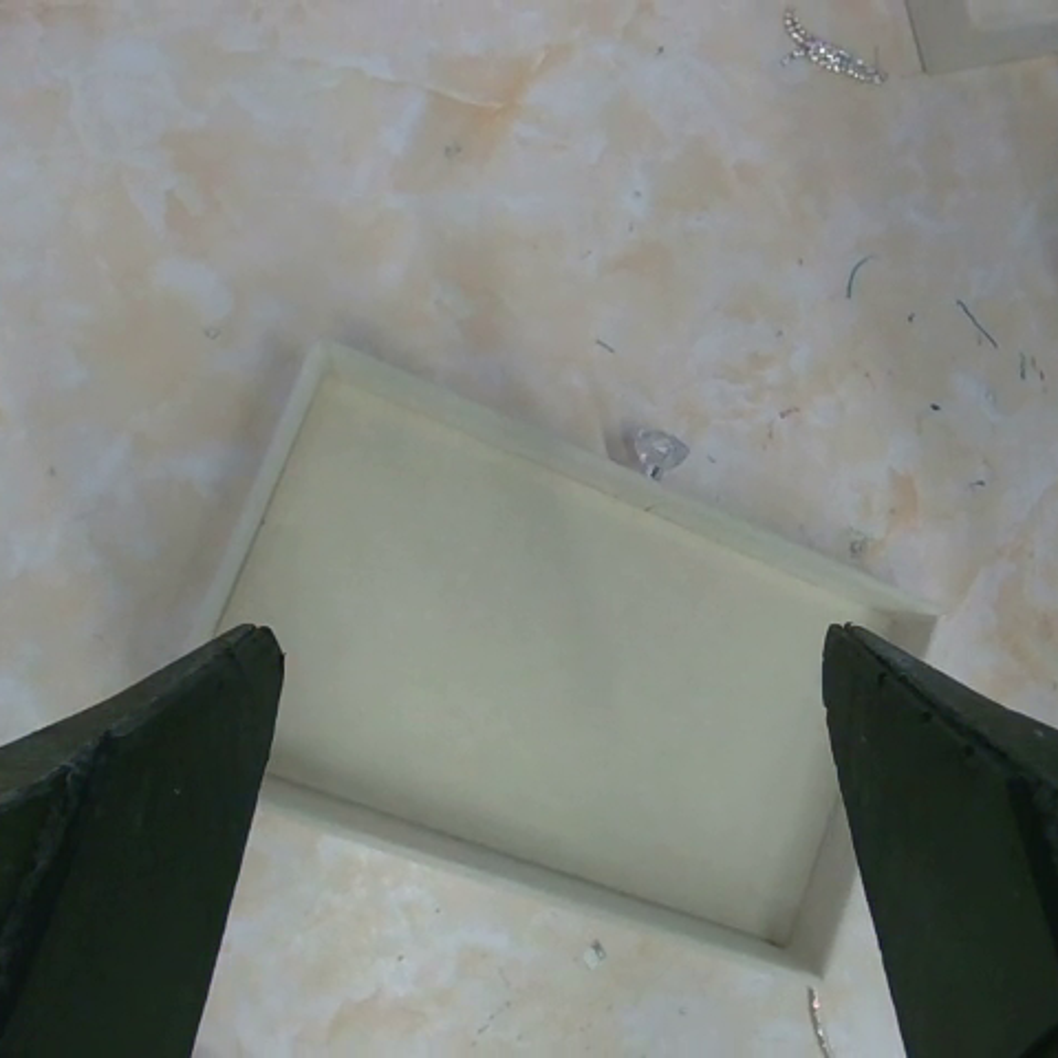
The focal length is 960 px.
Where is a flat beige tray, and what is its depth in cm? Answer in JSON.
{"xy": [545, 686], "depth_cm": 31.6}
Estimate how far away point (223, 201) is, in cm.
30.0
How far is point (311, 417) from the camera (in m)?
0.302
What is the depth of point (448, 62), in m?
0.320
